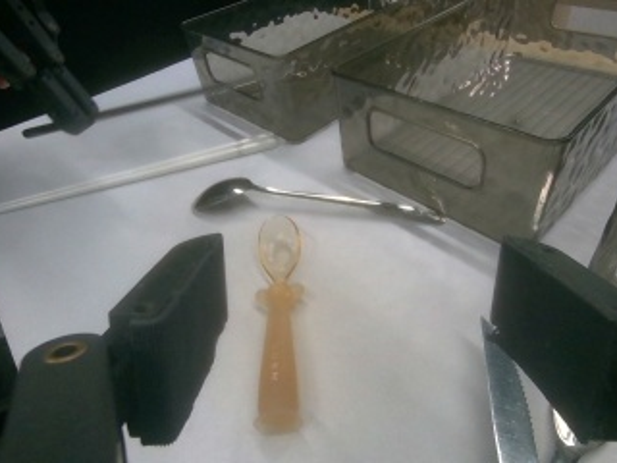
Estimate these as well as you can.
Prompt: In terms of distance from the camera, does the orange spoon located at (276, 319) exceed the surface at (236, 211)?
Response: No

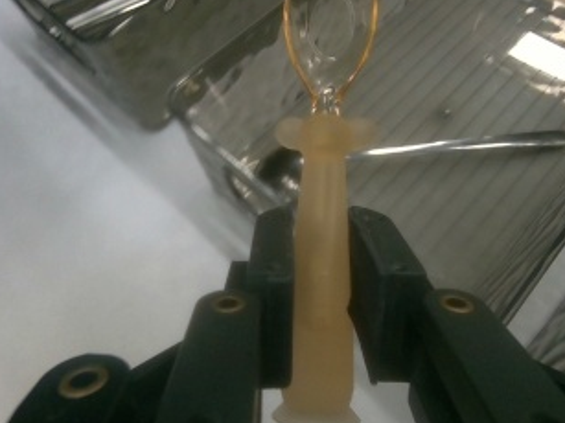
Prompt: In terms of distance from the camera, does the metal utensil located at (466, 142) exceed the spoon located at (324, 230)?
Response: Yes

